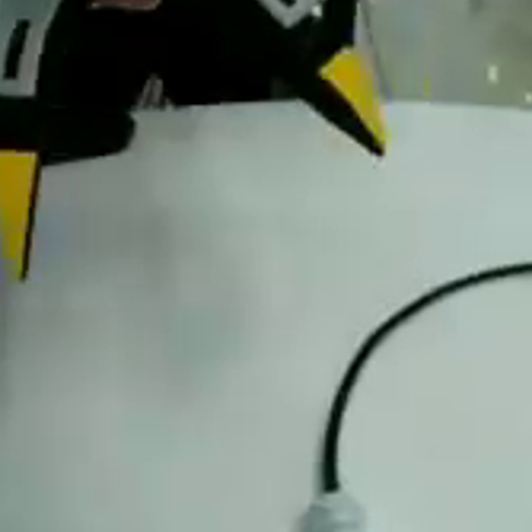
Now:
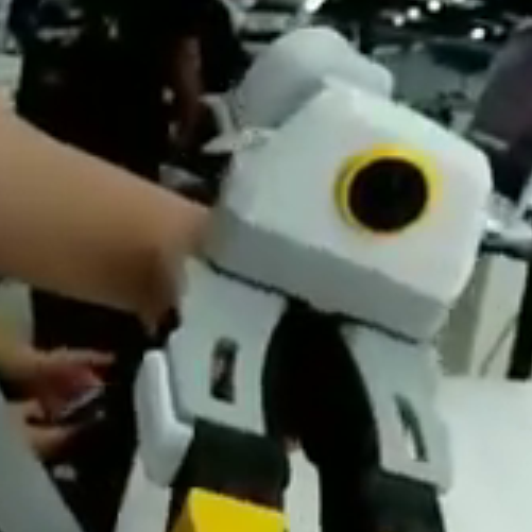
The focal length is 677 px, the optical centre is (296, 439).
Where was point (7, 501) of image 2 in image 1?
out of view
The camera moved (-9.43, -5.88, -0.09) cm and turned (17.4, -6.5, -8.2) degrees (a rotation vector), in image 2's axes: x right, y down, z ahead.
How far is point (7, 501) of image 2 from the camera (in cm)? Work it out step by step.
In image 1: out of view, so can't triangulate
Estimated depth ≈ 32.1 cm
